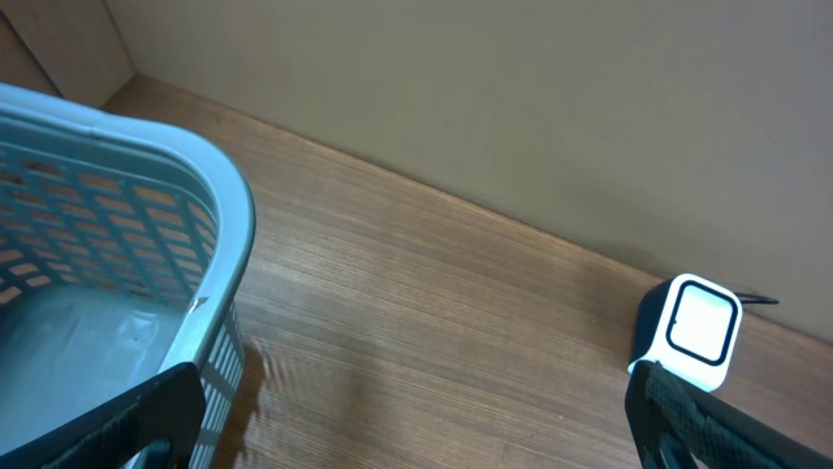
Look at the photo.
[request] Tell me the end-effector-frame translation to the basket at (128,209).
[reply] left by 20.6 cm; down by 4.2 cm; forward by 20.5 cm
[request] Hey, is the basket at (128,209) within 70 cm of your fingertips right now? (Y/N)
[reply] Y
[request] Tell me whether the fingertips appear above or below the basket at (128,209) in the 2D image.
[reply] below
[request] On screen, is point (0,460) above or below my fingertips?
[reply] below
